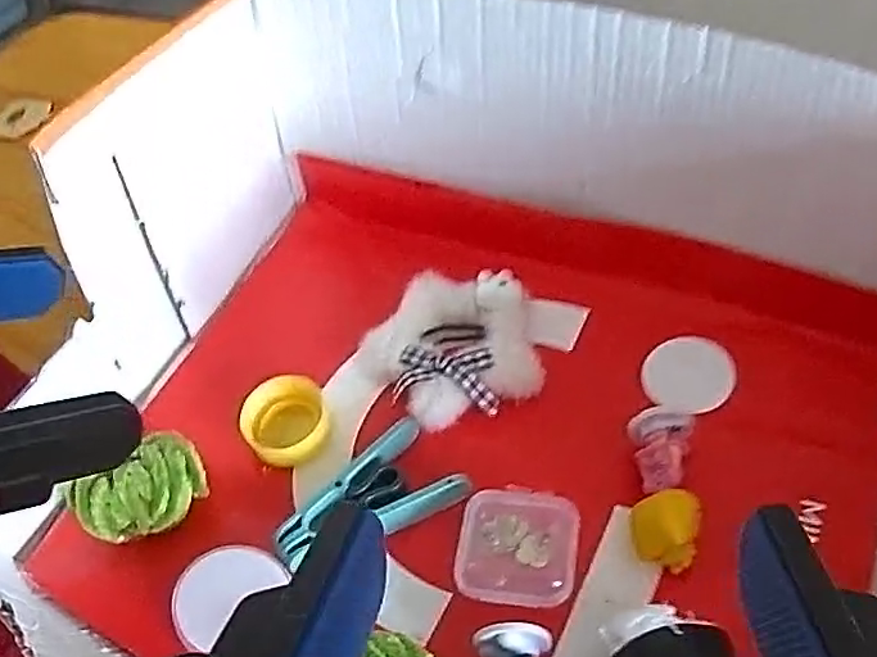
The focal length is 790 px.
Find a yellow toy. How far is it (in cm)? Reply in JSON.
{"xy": [665, 522], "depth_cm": 22.0}
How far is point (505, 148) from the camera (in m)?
0.283
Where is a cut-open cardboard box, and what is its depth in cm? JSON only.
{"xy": [751, 146], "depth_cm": 24.5}
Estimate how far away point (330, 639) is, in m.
0.089
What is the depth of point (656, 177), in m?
0.268
